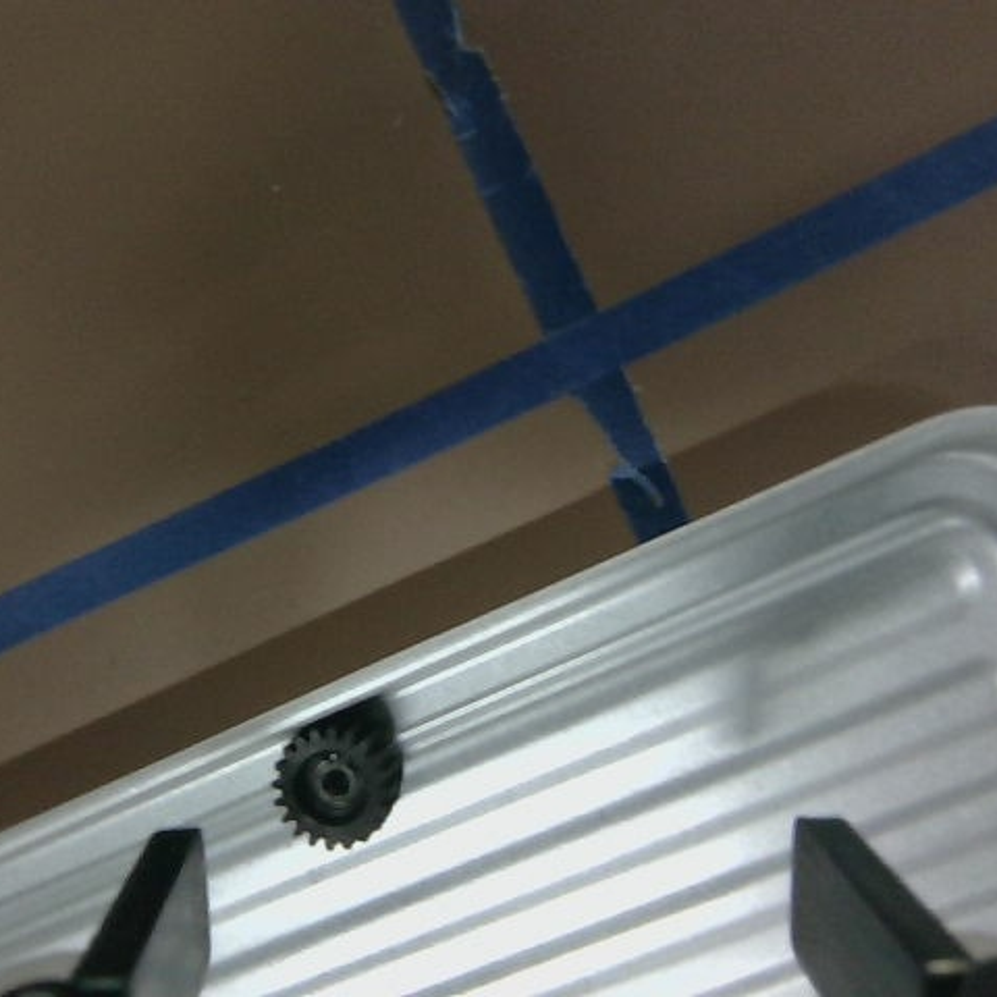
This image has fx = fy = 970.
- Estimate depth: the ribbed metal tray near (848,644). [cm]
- 16.6cm
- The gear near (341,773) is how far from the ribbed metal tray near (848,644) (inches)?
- 3.5in
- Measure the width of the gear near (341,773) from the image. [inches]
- 0.8in
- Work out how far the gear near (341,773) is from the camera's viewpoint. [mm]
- 168mm
